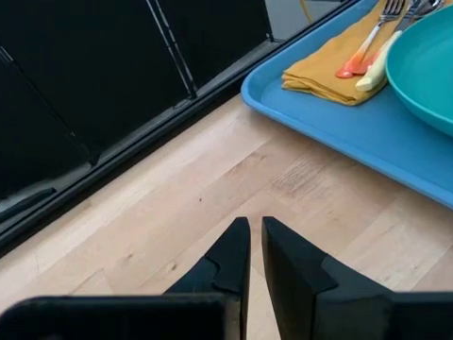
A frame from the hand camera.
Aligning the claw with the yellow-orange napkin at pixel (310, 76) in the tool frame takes 9.3 cm right and 3.9 cm up.
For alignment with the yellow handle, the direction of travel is right.
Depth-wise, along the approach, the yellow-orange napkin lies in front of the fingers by 28.9 cm.
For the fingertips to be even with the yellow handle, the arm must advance 23.9 cm.
